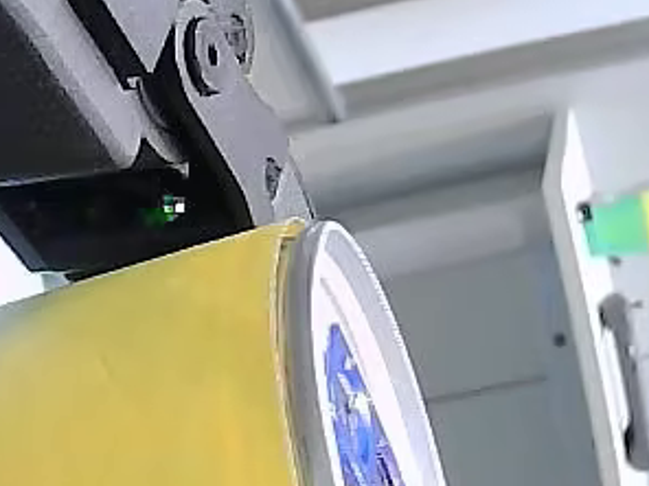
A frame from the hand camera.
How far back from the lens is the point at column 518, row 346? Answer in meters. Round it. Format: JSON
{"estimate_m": 2.4}
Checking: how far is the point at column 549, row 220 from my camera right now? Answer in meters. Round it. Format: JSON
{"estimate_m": 1.6}
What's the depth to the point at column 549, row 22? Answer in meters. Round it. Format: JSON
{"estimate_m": 2.6}
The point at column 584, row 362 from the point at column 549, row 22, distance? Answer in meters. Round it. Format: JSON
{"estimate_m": 1.1}
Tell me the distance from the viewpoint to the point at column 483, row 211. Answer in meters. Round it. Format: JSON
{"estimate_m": 1.6}
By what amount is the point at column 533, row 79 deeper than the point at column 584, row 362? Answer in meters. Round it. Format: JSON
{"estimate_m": 0.8}
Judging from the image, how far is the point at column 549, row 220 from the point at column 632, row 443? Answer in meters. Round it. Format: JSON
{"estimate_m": 0.3}
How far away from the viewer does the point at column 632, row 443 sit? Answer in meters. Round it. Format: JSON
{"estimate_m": 1.8}
